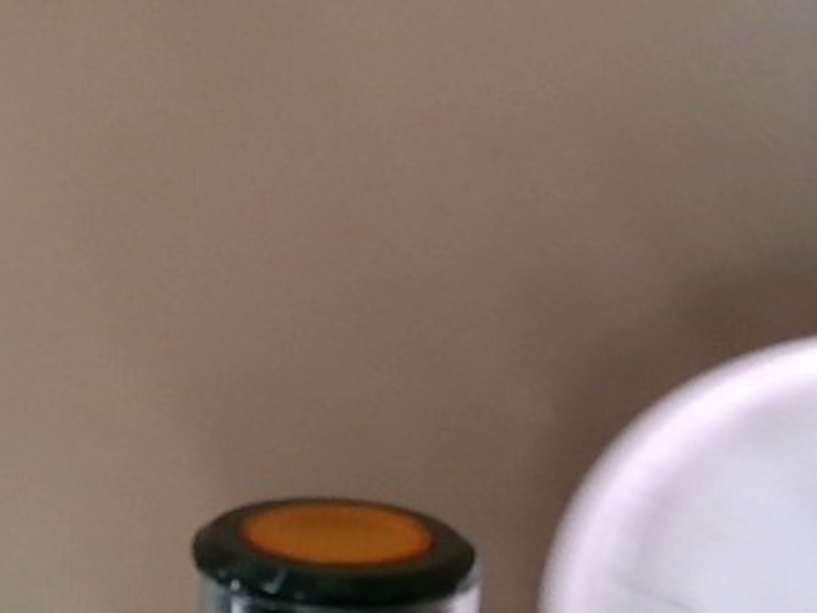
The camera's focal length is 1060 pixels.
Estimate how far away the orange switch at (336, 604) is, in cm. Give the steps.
Physical span ≈ 3.2 cm
Opposite edges: (202, 604), (477, 604)
Span in pixels = 477 − 202 = 275 px
Distance from the camera = focal length × physical span / span in pixels = 1060 × 3.2 / 275 = 12.3 cm
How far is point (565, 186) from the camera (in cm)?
29.5
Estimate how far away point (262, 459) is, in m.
0.356
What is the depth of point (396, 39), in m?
0.310
